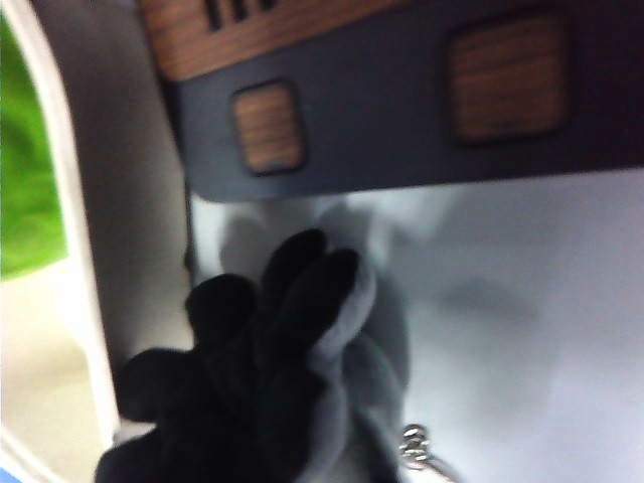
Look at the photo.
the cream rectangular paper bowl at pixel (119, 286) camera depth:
105 millimetres.
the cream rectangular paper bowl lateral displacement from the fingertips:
Left by 39 millimetres.
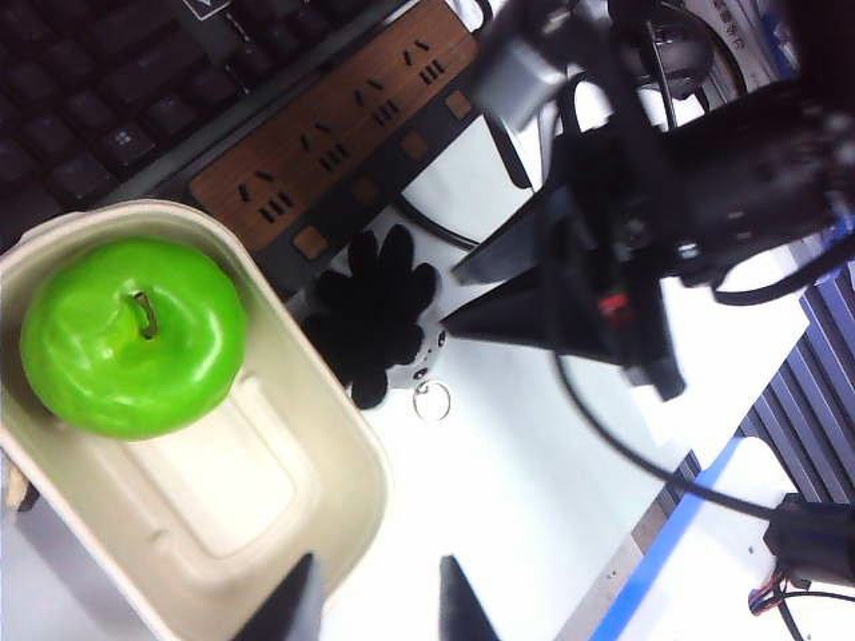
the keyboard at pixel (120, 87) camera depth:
256 millimetres.
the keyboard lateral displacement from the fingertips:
Left by 127 millimetres.
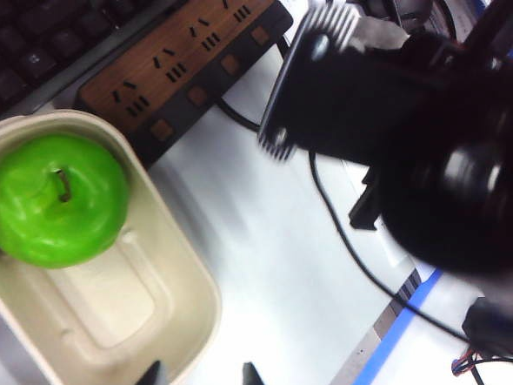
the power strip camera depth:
290 millimetres.
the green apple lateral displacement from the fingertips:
Left by 95 millimetres.
